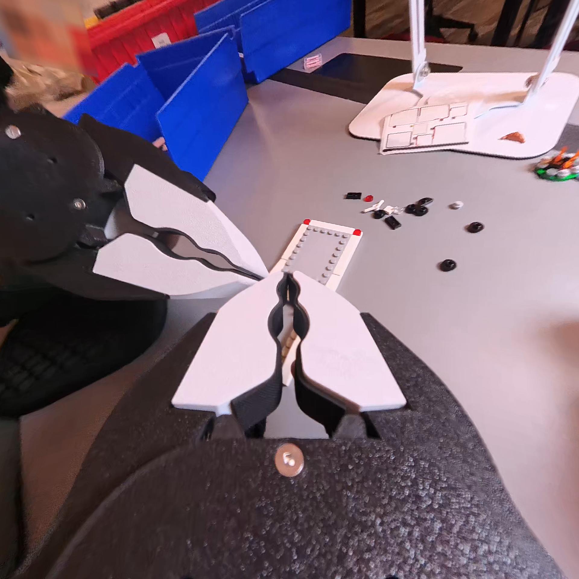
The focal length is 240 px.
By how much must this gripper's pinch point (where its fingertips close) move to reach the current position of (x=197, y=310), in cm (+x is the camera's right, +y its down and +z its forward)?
(-9.3, 2.9, 10.2)

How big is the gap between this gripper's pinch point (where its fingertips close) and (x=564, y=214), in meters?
0.248

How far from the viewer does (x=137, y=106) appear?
457mm

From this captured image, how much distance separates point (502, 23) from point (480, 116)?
1796mm

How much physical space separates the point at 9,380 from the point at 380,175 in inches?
17.07

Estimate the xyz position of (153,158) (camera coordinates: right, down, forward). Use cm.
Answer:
(-7.3, -7.0, 13.0)

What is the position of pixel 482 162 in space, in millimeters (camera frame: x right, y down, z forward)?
(205, -135, 258)

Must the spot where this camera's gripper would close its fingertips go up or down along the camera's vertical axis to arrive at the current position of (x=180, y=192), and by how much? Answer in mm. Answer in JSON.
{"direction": "up", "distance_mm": 45}

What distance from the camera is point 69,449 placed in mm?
201

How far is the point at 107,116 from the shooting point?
1.350 feet

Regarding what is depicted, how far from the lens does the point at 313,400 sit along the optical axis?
7.1 centimetres

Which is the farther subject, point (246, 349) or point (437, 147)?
point (437, 147)

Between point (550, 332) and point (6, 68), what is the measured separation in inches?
48.37

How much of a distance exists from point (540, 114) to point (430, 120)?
10.9 centimetres

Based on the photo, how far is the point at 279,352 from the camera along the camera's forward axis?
7.9 cm

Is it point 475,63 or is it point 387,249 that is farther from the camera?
point 475,63

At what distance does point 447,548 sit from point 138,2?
1.169m

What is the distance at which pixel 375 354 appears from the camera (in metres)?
0.078

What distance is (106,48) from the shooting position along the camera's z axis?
54.4 centimetres

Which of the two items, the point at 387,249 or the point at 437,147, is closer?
the point at 387,249

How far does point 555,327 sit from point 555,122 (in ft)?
0.792

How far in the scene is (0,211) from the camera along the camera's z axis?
12.0cm

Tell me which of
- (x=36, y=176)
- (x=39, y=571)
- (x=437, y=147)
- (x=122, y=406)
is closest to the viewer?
(x=39, y=571)

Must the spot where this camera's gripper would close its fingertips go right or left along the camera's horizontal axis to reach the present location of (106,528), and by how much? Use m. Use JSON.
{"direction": "left", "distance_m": 0.030}

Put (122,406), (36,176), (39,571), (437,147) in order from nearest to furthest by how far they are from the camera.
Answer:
(39,571)
(122,406)
(36,176)
(437,147)

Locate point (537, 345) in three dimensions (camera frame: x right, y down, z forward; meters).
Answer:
(0.167, 0.038, 0.164)

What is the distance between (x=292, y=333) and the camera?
0.667ft
